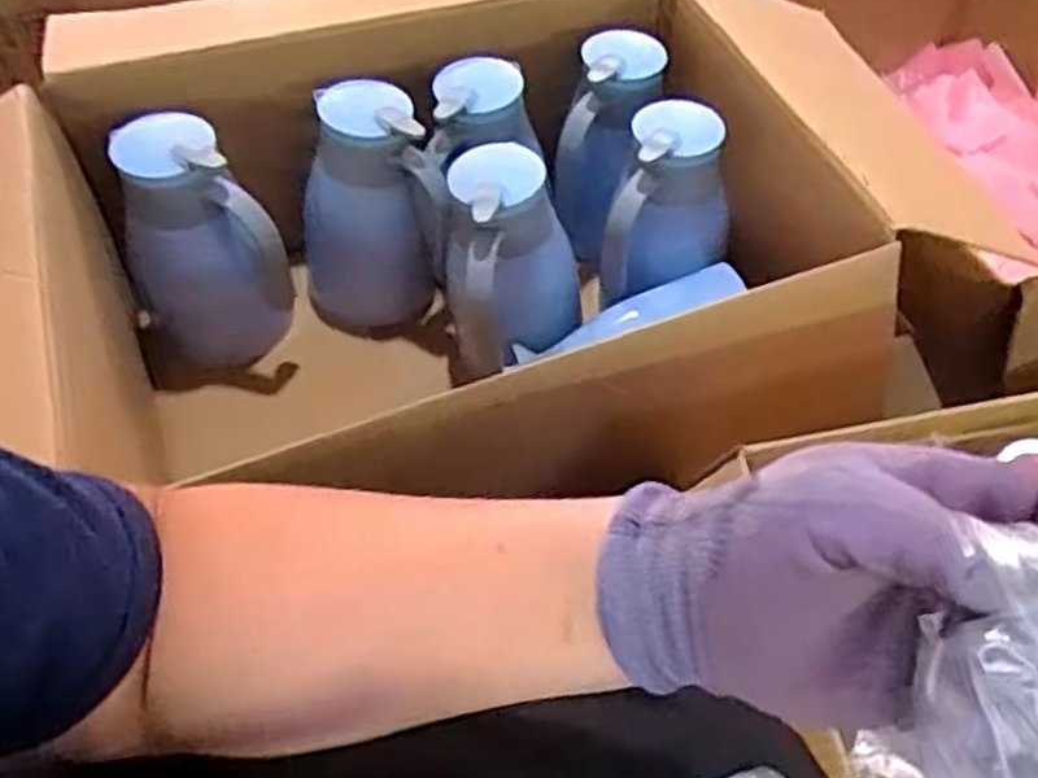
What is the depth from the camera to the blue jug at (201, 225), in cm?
95.9
